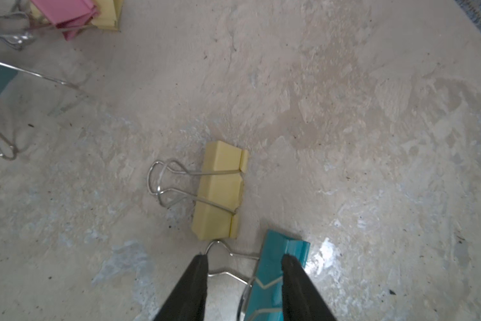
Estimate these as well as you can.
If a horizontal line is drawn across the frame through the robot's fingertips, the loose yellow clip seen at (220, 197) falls above it.
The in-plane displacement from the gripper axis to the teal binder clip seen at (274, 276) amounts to 1.6 cm right and 2.8 cm down.
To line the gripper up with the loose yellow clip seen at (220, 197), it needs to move 1.5 cm left.
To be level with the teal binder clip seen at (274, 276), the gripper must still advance 1.7 cm.
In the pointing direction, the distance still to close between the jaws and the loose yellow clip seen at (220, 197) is 3.9 cm.
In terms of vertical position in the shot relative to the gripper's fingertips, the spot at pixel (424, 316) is further down.
